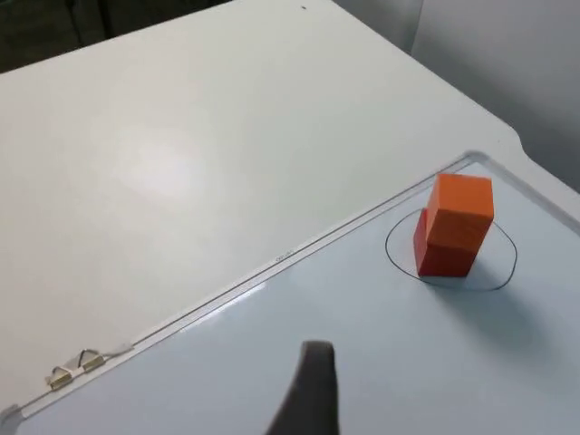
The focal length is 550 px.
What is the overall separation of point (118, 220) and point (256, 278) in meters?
0.17

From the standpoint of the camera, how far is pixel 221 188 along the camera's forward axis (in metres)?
0.64

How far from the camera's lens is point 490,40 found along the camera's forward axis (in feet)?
2.53

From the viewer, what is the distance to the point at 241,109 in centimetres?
74.0

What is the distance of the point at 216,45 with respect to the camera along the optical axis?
83.4 centimetres

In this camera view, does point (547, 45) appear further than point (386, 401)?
Yes

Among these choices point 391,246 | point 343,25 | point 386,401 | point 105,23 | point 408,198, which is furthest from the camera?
point 105,23

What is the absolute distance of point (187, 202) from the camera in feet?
2.06

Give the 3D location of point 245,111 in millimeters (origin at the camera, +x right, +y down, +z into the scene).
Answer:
(-59, -164, 739)

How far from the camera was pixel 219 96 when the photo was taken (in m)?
0.76

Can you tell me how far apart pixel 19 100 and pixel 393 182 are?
494 mm

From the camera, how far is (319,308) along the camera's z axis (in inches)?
21.16

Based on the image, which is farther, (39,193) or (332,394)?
(39,193)

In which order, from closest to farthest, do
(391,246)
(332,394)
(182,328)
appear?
(332,394) < (182,328) < (391,246)

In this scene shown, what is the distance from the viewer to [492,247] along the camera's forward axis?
0.59 metres

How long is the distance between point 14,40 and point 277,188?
6.487 feet

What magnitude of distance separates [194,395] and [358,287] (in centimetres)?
19.0

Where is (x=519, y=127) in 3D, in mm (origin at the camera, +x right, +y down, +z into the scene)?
(327, -151, 790)

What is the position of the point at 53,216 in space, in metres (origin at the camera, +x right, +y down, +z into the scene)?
(-0.256, -0.019, 0.604)

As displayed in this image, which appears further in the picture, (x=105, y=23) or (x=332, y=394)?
(x=105, y=23)

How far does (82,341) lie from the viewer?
1.671 ft

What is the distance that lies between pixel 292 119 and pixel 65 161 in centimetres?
28.6

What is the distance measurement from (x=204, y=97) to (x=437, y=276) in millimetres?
399
